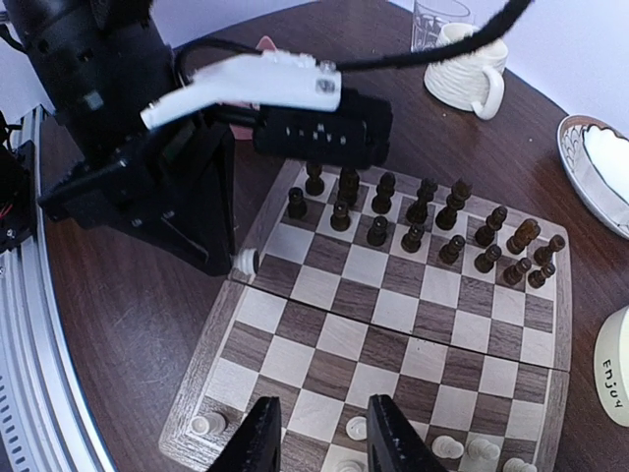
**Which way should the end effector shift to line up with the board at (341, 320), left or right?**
Confirmed: right.

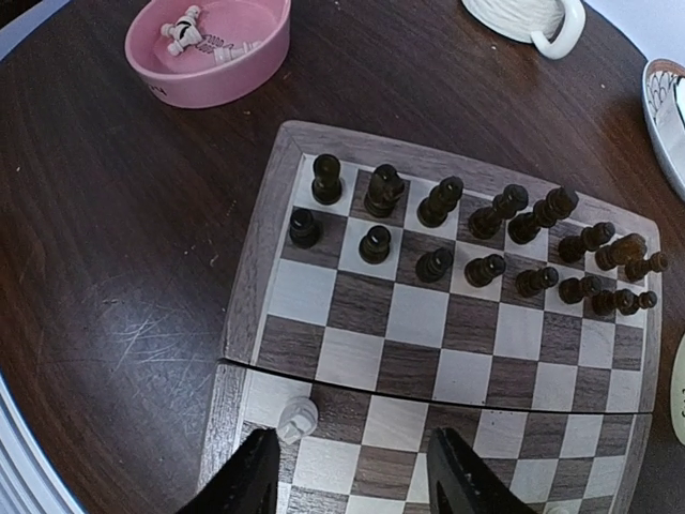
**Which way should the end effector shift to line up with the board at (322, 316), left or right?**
Confirmed: left.

